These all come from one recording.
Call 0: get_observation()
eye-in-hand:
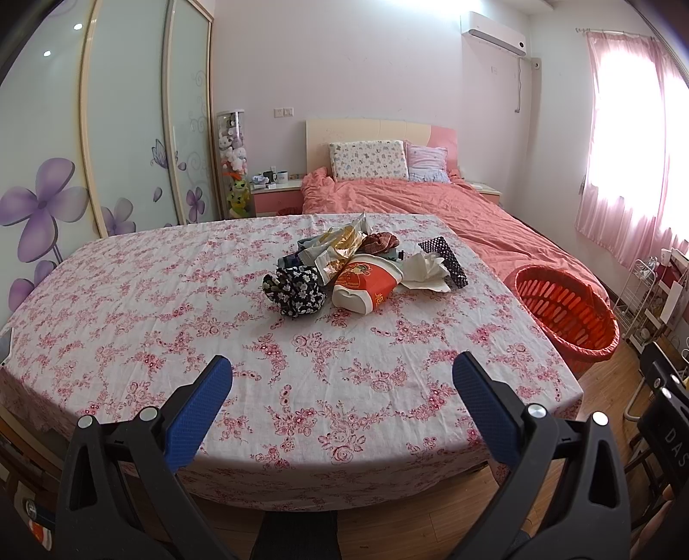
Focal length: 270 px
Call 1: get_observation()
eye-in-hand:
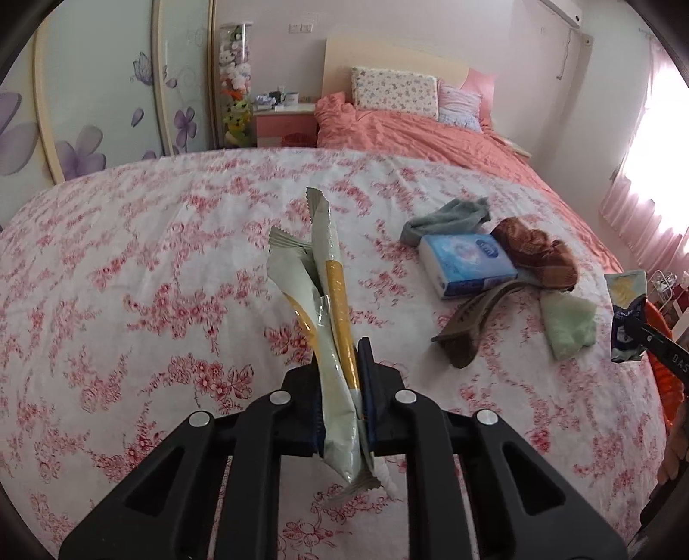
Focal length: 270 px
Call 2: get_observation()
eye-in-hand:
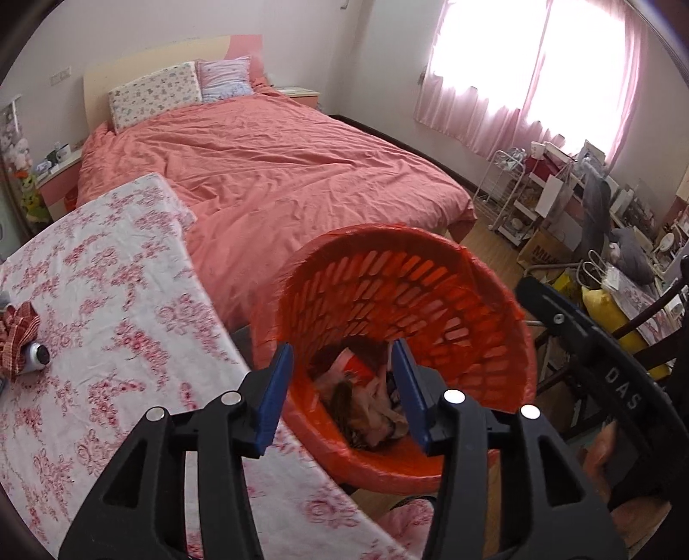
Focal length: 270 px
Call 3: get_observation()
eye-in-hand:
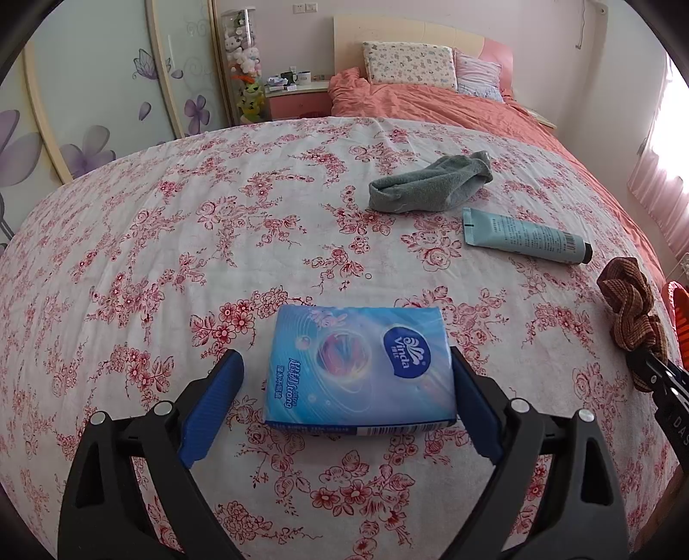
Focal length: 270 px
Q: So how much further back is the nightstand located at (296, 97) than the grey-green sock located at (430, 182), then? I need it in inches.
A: 50.5 inches
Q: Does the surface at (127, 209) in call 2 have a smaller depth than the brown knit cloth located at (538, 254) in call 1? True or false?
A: False
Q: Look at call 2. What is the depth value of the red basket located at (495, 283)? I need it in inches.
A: 11.0 inches
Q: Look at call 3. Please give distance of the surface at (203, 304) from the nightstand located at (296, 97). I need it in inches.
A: 71.5 inches
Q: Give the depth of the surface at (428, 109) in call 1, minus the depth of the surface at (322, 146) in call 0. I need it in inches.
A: -20.8 inches
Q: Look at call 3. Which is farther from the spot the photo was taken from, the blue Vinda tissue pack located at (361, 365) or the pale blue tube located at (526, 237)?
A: The pale blue tube
